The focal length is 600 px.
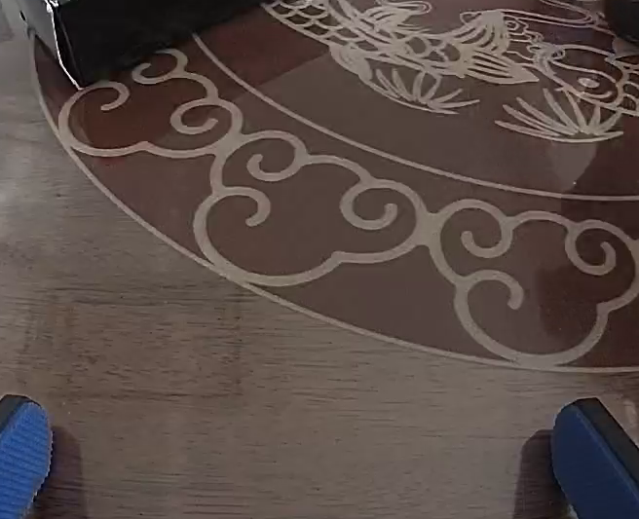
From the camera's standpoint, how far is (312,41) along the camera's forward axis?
185mm

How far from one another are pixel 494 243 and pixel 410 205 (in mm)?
23

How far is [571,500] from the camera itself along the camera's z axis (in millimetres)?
102

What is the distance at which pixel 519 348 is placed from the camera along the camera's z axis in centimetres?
12.8

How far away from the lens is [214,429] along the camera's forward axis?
0.382ft

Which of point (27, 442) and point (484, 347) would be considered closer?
point (27, 442)

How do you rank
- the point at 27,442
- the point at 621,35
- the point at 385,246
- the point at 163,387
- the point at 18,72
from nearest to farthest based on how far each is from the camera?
the point at 27,442 → the point at 163,387 → the point at 385,246 → the point at 18,72 → the point at 621,35

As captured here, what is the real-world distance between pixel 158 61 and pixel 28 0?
0.156 feet

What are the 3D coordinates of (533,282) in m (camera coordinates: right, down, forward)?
(0.051, 0.006, 0.138)

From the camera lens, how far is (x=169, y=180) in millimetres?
151

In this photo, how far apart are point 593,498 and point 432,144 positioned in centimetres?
10.2

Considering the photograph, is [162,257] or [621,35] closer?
[162,257]

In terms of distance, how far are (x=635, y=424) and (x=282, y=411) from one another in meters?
0.078

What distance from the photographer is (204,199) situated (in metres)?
0.148

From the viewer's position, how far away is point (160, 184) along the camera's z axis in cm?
15.1

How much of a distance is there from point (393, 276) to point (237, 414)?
0.156ft

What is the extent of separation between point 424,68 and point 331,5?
0.146 ft

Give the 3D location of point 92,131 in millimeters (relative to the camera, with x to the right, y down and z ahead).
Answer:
(-65, -36, 161)

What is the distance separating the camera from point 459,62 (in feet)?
0.597

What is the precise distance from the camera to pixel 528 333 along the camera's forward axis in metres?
0.130

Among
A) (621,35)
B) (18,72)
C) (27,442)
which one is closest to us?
(27,442)

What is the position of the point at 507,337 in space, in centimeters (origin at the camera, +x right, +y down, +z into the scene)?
(4.2, 1.8, 12.9)

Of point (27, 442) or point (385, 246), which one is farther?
point (385, 246)
